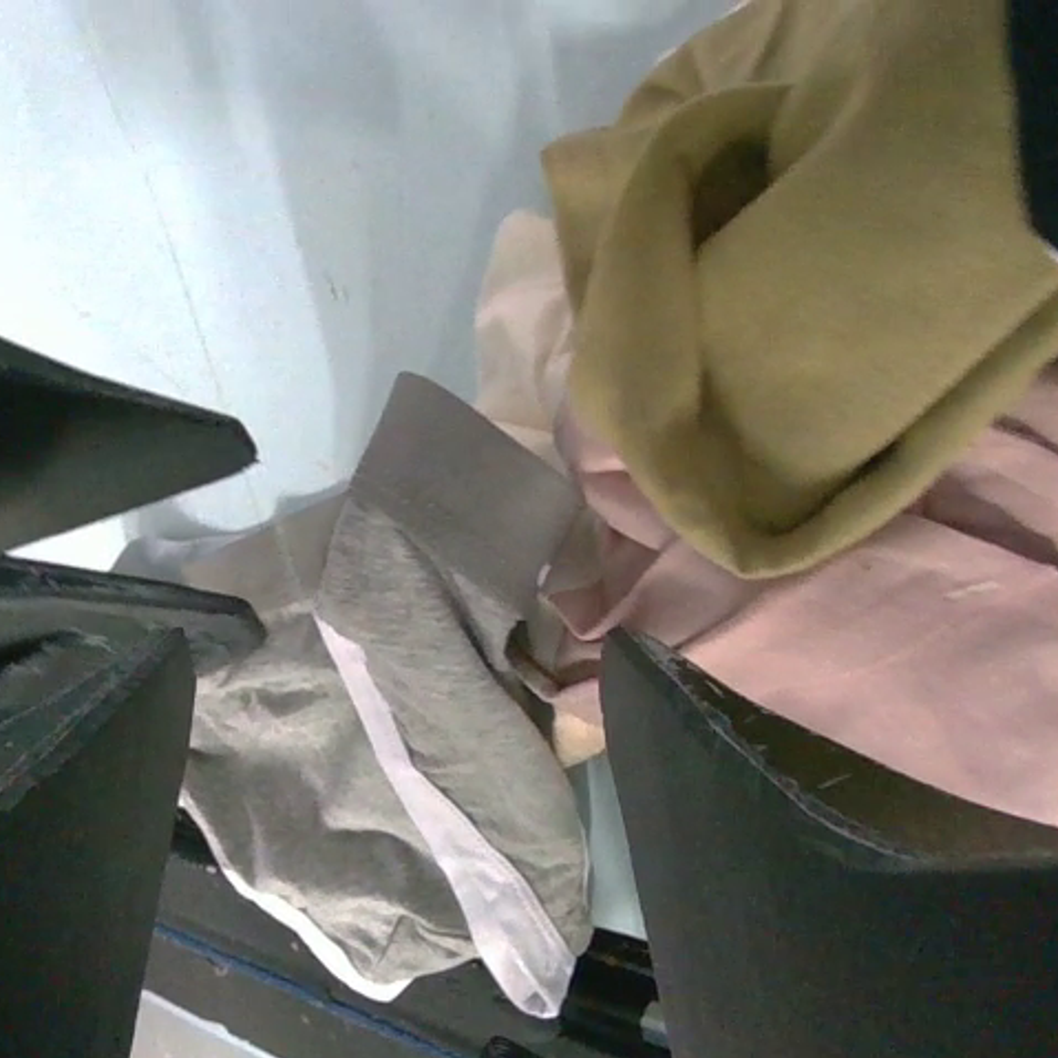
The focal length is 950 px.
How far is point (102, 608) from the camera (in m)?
0.17
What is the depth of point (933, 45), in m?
0.13
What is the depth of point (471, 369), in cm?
27.9
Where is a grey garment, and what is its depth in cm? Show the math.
Location: (292, 805)
Edges: (227, 538), (357, 974)
Apparent size = √((357 - 227)² + (974 - 538)²) = 455 px
Actual size ≈ 18.2 cm
Distance from the camera = focal length · actual size / apparent size = 950 · 18.2 / 455 = 38.0 cm
